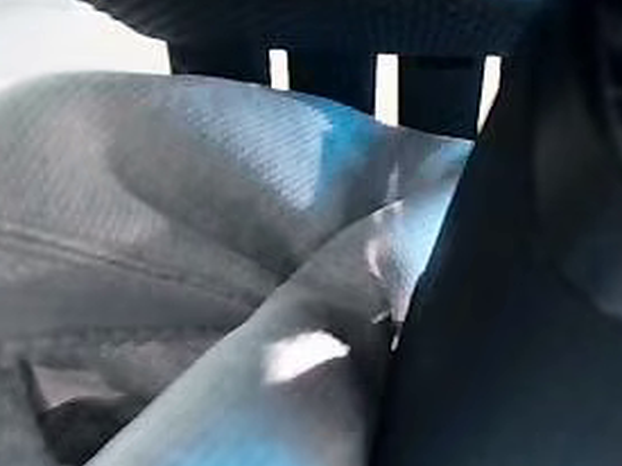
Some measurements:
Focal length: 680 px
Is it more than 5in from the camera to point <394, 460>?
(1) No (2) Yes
1
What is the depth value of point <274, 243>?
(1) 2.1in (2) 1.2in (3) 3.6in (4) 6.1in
3
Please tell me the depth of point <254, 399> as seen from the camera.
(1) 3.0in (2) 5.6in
1
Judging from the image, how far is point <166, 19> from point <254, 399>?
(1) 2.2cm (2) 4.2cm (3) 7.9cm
2
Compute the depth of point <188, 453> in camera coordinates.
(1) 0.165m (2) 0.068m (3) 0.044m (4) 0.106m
2
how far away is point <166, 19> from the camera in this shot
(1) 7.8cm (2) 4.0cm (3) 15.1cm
1
